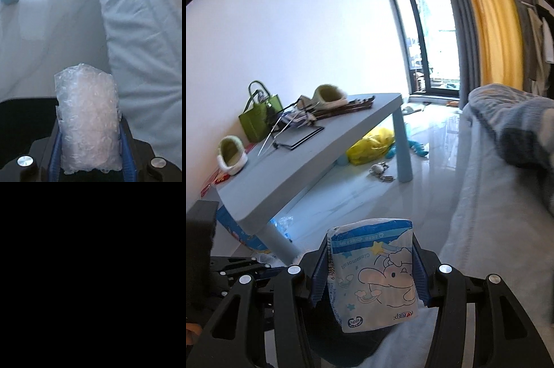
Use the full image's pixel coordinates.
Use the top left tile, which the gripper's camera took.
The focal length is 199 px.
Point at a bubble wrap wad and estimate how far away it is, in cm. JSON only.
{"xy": [88, 118], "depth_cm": 10.3}
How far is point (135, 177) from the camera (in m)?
0.07
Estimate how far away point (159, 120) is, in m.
0.26
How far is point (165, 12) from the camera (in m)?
0.28
